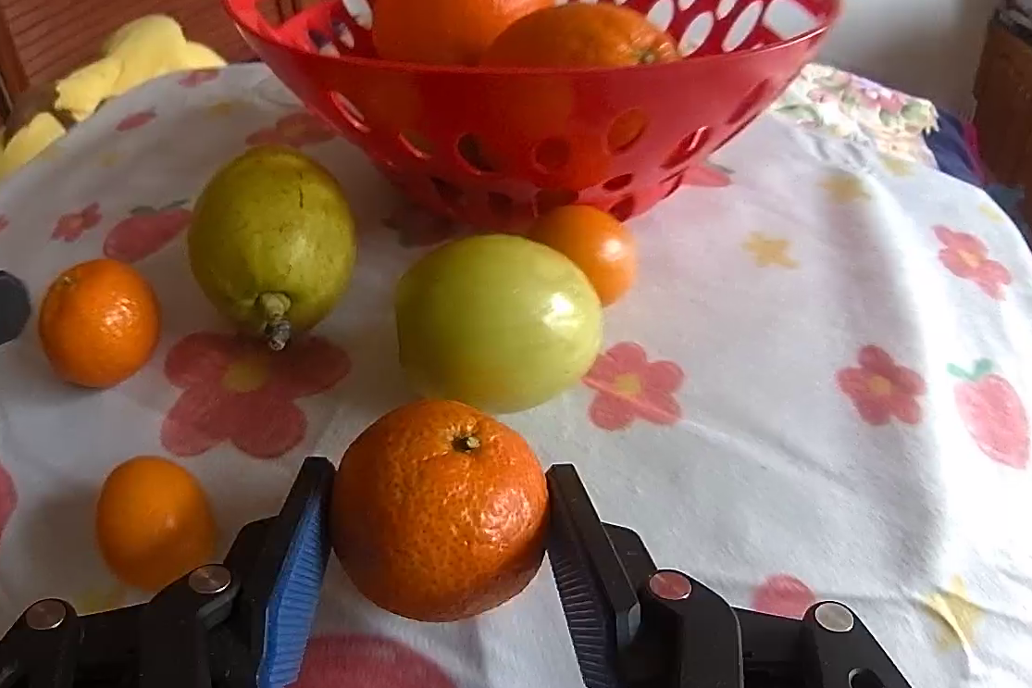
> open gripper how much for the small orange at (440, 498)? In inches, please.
1.6 in
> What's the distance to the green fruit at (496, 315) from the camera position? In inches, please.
5.3 in
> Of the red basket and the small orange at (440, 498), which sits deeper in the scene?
the red basket
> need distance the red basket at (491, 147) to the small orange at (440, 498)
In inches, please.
3.9 in
